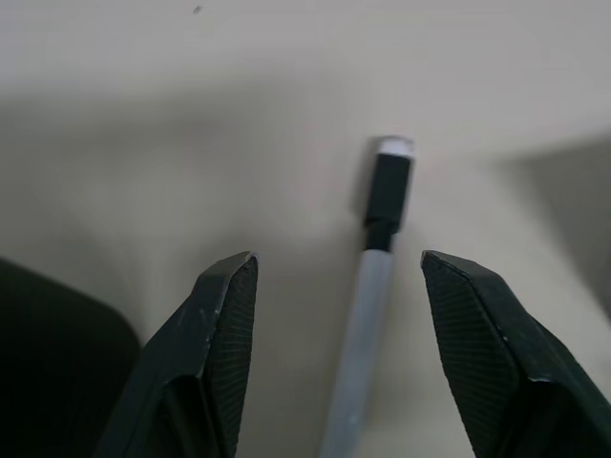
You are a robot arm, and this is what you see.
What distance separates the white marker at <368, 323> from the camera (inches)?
4.4
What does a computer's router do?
Passes data between networks
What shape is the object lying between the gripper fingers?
Long, thin and straight
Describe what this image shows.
A robot's two ridged black gripper fingers are open above a pale surface, with a slim white or grey object with a black section near its tip lying between them.
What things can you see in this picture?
A marker-like stick, two black gripper fingers, a pale surface and a dark rounded shape at the left edge.
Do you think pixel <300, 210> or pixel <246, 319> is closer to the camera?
pixel <246, 319>
